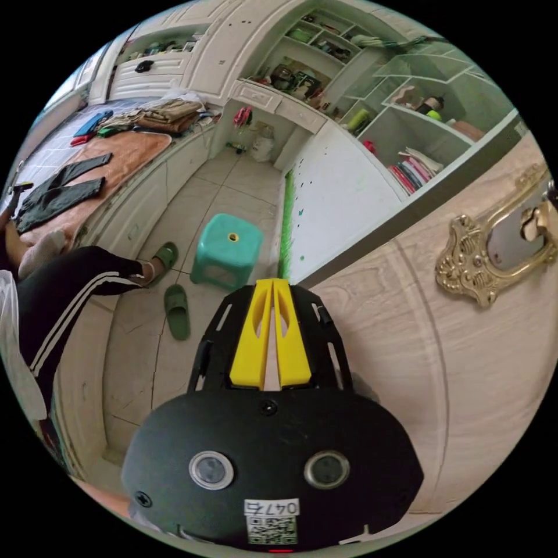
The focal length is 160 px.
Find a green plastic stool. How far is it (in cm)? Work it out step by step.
Pixel: (231, 244)
Opposite edges: (197, 245), (257, 261)
Size in pixels = √((257 - 197)² + (261 - 245)²) = 62 px
Actual size ≈ 29.8 cm
Distance = focal length · actual size / size in pixels = 160 · 29.8 / 62 = 76.9 cm
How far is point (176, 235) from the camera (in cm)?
99.9
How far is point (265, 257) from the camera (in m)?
1.282
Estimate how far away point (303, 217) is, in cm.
93.6
